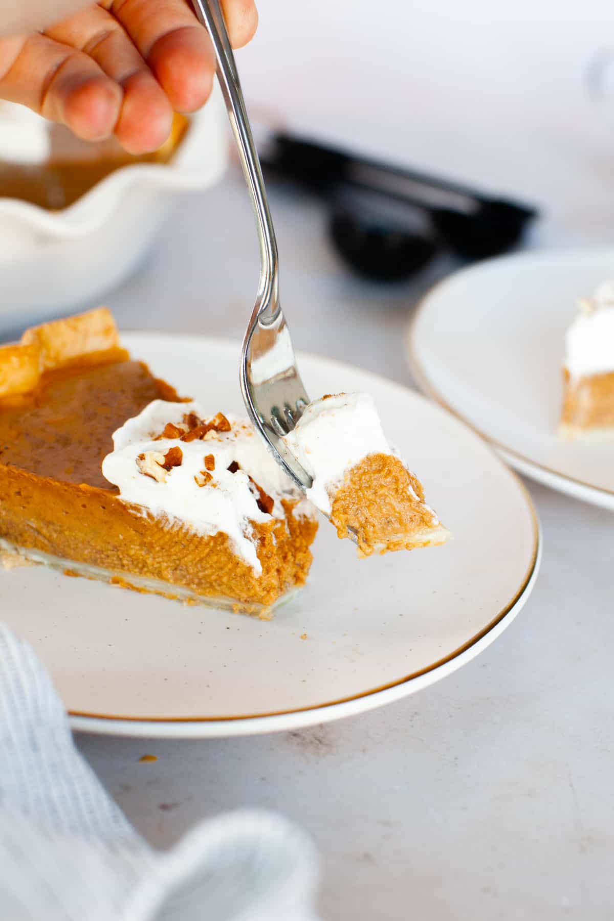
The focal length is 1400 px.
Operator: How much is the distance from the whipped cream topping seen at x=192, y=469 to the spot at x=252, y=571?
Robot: 1.4 inches
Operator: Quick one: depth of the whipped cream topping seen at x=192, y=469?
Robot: 16.1 inches
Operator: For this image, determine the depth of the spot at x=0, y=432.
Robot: 17.6 inches
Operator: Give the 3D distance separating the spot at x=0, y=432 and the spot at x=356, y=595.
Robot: 5.0 inches
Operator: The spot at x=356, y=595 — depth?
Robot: 16.5 inches
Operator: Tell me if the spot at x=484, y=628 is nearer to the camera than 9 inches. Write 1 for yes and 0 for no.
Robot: 0
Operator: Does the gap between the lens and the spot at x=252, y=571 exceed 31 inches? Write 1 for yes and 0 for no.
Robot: 0
